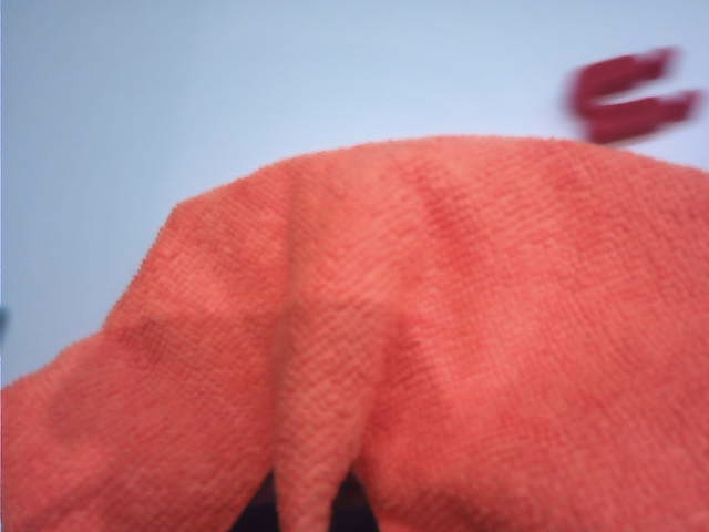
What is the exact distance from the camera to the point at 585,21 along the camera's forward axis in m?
0.147

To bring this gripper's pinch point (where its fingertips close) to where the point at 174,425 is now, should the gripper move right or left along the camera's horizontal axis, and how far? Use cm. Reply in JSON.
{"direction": "left", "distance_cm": 3.2}

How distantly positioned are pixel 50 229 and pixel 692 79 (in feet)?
0.633

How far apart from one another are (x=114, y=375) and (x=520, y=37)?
143mm

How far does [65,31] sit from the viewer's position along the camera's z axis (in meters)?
0.190

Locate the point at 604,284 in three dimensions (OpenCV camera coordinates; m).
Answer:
(0.051, 0.004, 0.108)

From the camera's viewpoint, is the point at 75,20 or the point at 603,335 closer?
the point at 603,335

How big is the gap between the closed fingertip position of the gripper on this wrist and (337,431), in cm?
0.8

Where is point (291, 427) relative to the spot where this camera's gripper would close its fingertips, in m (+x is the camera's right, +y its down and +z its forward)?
(-0.005, -0.007, 0.002)

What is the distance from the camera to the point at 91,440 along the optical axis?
0.360ft

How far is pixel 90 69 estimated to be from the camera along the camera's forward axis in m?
0.181

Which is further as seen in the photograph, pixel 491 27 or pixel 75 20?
pixel 75 20

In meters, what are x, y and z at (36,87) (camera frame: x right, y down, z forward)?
(-0.119, -0.066, 0.183)

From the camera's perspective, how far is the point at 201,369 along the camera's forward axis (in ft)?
0.375

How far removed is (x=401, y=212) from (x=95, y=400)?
0.081m

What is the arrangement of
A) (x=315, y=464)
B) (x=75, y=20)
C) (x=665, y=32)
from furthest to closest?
(x=75, y=20) → (x=665, y=32) → (x=315, y=464)

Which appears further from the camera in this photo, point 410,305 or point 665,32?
point 665,32

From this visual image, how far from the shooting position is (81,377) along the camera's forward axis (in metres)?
0.116

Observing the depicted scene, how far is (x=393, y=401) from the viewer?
10.9cm

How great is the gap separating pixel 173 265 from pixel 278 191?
0.103 feet

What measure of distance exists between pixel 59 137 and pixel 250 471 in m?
0.135

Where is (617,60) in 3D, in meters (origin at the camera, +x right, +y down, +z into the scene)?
(0.071, -0.058, 0.141)

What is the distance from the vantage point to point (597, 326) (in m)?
0.106

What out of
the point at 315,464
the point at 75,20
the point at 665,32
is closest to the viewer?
the point at 315,464

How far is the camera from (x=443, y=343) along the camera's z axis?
0.360 feet

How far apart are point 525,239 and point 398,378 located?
0.140 ft
